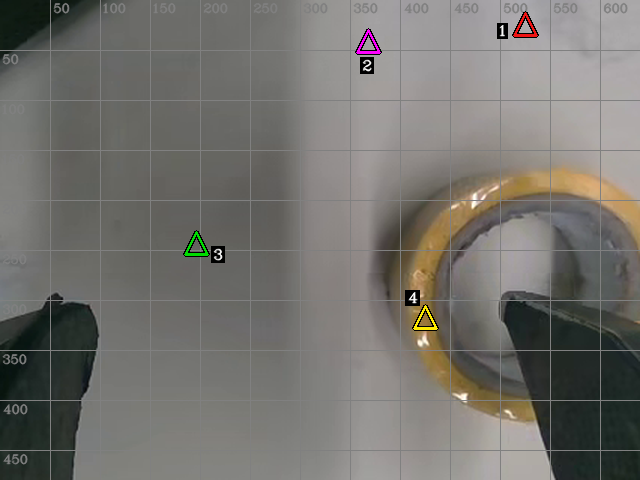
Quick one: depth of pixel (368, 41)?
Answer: about 11.5 cm
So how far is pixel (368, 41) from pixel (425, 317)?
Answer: about 5.4 cm
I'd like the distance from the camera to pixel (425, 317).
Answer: about 10.6 cm
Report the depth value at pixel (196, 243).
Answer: about 11.6 cm
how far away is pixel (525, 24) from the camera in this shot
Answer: about 11.7 cm
